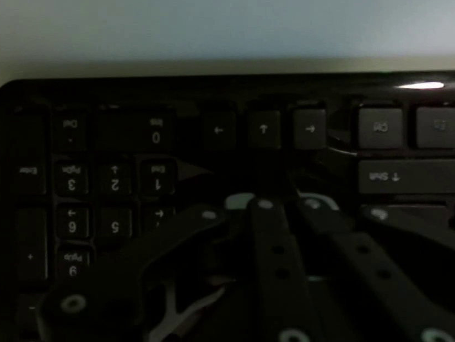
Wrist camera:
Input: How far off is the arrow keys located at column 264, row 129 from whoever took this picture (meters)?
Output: 0.17 m
